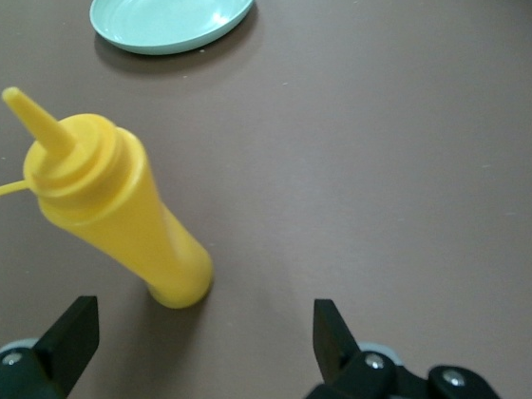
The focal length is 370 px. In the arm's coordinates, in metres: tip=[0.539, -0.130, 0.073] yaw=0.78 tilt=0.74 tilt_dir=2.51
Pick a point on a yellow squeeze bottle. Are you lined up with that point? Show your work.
Yellow squeeze bottle: pixel (88, 175)
Where the gripper would land if lowered vertically: (234, 340)
Gap right in the picture ≈ -0.033 m
Gap up in the picture ≈ 0.032 m
Picture right, in the arm's axes = (cos(yaw), sin(yaw)) = (cos(0.78), sin(0.78)) = (0.711, 0.703)
Picture up, in the arm's axes = (-sin(yaw), cos(yaw)) = (-0.703, 0.711)
Move = gap right × picture right + gap up × picture up = -0.033 × (0.711, 0.703) + 0.032 × (-0.703, 0.711) = (-0.046, 0.000) m
Target = tip + move = (0.539, -0.130) + (-0.046, 0.000) = (0.493, -0.130) m
Length of the move = √((-0.046)² + 0.000²) = 0.046 m
Lined up (within 0.02 m)? 0.046 ≥ 0.02, so no
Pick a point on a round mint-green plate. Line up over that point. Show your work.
Round mint-green plate: pixel (175, 2)
Where the gripper would land if lowered vertically: (234, 340)
Gap right in the picture ≈ -0.064 m
Gap up in the picture ≈ 0.384 m
Picture right, in the arm's axes = (cos(yaw), sin(yaw)) = (cos(0.78), sin(0.78)) = (0.711, 0.703)
Picture up, in the arm's axes = (-sin(yaw), cos(yaw)) = (-0.703, 0.711)
Move = gap right × picture right + gap up × picture up = -0.064 × (0.711, 0.703) + 0.384 × (-0.703, 0.711) = (-0.315, 0.228) m
Target = tip + move = (0.539, -0.130) + (-0.315, 0.228) = (0.224, 0.098) m
Length of the move = √((-0.315)² + 0.228²) = 0.389 m
Lined up already (within 0.02 m)? 0.389 ≥ 0.02, so no
